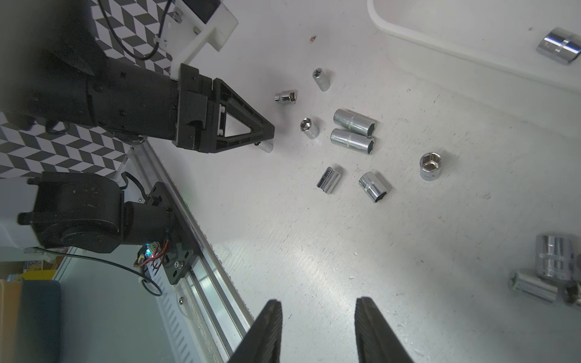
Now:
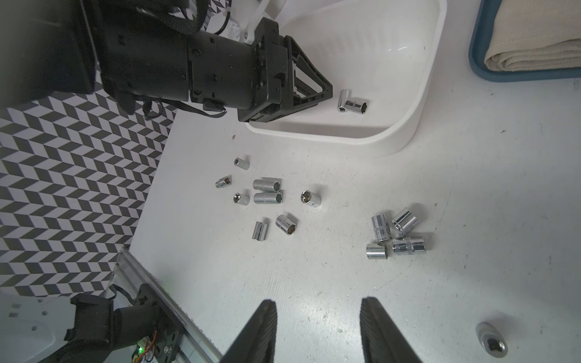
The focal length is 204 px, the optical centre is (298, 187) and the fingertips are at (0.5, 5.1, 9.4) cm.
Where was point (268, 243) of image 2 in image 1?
[334, 200]
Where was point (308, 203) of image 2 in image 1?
[428, 171]
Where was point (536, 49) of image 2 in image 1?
out of view
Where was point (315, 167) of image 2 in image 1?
[443, 123]
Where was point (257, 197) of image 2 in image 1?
[338, 134]
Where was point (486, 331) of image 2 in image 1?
out of view
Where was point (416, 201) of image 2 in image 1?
out of view
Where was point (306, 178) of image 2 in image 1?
[422, 134]
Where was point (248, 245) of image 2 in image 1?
[303, 191]
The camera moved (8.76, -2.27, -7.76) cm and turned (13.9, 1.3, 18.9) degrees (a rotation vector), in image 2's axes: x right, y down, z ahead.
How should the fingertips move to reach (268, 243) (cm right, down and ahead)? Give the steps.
Same point in image 1: (334, 200)
Lens distortion: small
Without the rotation = (334, 200) rotated by (-13.9, -1.3, -18.9) degrees = (341, 238)
Parallax in x = 341 - 268 = 73 px
Pixels from centre = 341 - 298 = 43 px
Depth = (focal length * move right - pixels from centre * move ahead) / parallax = (204 * 8.76 - 43 * (-7.76)) / 73 = (1787.04 - (-333.68)) / 73 = 2120.72 / 73 = 29.1 cm
Right of the camera ≈ -4.4 cm
Down from the camera ≈ 7.6 cm
Offset = (right, down, depth) - fingertips = (-4.4, 7.6, 29.1) - (0.5, 5.1, 9.4) = (-4.9, 2.5, 19.7) cm
Between the fingers? no
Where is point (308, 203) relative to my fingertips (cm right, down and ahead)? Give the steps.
Same point in image 1: (428, 171)
Lens distortion: small
Without the rotation = (428, 171) rotated by (-13.9, -1.3, -18.9) degrees = (416, 180)
Parallax in x = 416 - 308 = 108 px
Pixels from centre = 416 - 298 = 118 px
Depth = (focal length * move right - pixels from centre * move ahead) / parallax = (204 * 8.76 - 118 * (-7.76)) / 108 = (1787.04 - (-915.68)) / 108 = 2702.72 / 108 = 25.0 cm
Right of the camera = (x - centre x) * depth / focal length = (308 - 298) * 25.0 / 204 = 1.2 cm
Down from the camera = (y - centre y) * depth / focal length = (203 - 187) * 25.0 / 204 = 2.0 cm
Offset = (right, down, depth) - fingertips = (1.2, 2.0, 25.0) - (0.5, 5.1, 9.4) = (0.7, -3.1, 15.6) cm
Between the fingers? no
